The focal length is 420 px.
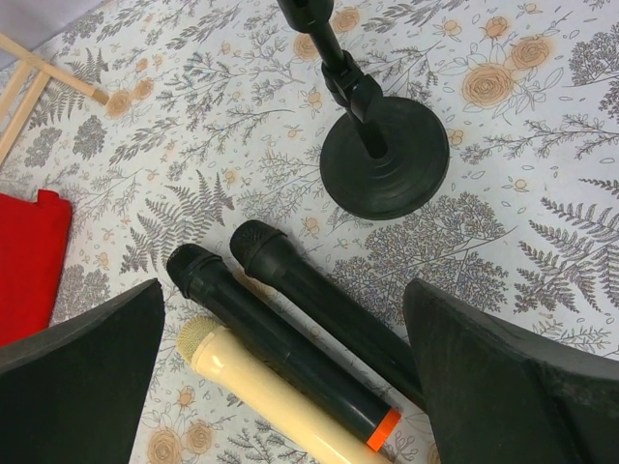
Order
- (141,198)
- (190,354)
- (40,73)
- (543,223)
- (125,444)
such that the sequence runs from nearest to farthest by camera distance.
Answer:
(125,444) → (543,223) → (190,354) → (141,198) → (40,73)

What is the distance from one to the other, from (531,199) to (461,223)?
0.175 feet

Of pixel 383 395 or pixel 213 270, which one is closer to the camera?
pixel 383 395

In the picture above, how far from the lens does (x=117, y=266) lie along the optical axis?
1.505ft

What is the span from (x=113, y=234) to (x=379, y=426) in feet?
1.16

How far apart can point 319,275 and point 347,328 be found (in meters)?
0.05

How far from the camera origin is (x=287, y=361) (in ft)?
1.09

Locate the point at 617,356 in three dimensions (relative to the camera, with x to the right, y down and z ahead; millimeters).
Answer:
(206, 83, 289)

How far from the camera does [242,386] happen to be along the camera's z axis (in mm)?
336

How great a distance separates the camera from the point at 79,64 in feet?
1.87

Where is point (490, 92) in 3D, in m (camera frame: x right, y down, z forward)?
(0.152, -0.118, 0.361)

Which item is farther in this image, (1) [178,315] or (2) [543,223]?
(1) [178,315]

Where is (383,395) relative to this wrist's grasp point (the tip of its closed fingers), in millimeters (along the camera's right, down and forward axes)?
(68, 110, 184)

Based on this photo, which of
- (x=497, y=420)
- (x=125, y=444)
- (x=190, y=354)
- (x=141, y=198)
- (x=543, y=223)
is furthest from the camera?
(x=141, y=198)

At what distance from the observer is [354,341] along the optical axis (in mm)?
321

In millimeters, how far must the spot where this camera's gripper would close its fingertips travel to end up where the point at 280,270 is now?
198

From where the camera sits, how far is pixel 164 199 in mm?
457

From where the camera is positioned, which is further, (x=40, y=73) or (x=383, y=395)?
(x=40, y=73)

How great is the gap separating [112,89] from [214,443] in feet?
1.46

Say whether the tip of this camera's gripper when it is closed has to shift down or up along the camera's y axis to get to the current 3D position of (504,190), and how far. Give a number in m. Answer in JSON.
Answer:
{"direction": "up", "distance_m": 0.052}

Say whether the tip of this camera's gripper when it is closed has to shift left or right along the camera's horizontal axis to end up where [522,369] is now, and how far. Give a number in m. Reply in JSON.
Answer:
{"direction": "right", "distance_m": 0.047}

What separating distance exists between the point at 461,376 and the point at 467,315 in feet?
0.05

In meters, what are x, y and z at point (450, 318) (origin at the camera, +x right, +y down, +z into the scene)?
(0.036, 0.022, 0.108)

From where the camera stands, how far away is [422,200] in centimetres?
35.2

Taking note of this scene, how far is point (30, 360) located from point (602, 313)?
339 millimetres

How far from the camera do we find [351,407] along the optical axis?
31.0cm

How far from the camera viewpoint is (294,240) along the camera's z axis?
0.39 meters
